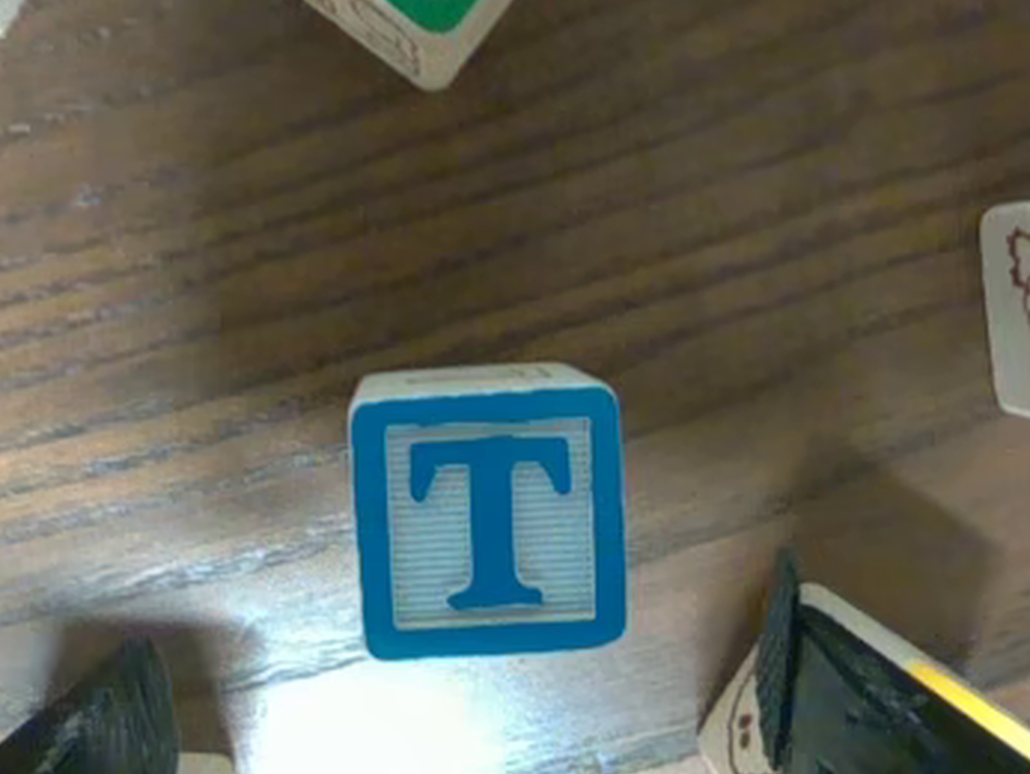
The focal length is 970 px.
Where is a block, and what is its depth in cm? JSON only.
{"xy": [489, 445], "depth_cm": 10.6}
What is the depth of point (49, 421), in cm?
13.4
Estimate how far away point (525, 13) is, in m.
0.132
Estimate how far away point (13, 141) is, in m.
0.131
